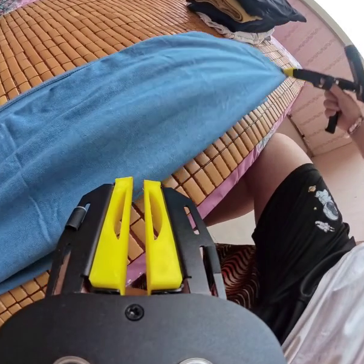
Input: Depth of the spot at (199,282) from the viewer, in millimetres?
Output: 64 millimetres
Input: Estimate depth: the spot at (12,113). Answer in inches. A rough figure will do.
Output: 6 inches
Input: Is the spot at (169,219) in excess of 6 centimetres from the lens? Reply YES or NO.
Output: YES
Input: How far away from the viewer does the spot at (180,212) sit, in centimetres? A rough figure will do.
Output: 10 centimetres
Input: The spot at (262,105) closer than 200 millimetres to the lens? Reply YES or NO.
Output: NO
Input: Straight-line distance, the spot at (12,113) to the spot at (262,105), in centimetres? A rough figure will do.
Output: 51 centimetres
